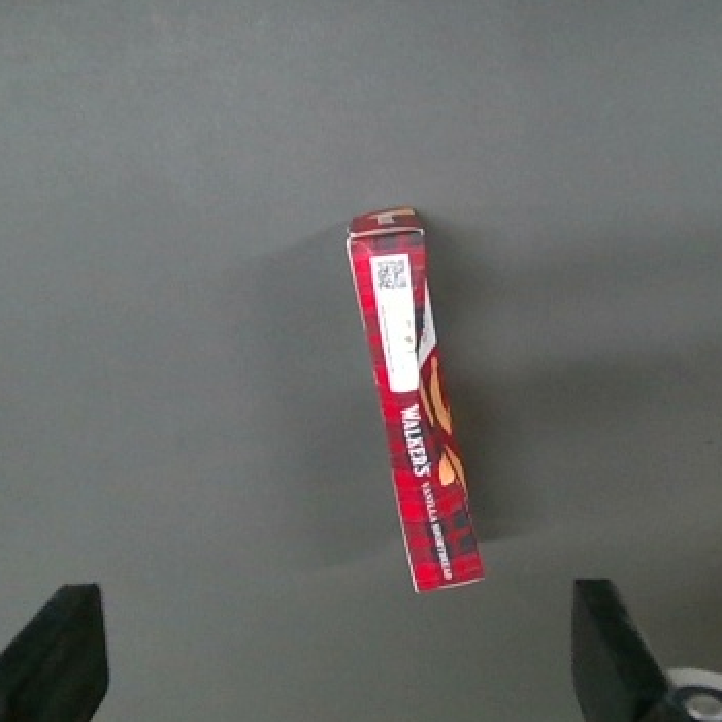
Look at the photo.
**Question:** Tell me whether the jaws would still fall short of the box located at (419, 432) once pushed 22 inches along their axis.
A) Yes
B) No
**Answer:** B

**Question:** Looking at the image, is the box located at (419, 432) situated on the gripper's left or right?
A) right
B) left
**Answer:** A

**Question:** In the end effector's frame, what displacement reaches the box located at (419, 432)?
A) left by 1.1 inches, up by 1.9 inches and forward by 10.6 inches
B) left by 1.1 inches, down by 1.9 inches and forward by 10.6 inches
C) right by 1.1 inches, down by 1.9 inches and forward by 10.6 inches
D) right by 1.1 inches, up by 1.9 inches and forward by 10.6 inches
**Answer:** C

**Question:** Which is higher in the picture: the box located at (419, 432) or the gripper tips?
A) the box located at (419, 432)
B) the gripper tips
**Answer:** A

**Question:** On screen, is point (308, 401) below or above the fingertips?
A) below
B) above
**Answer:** B

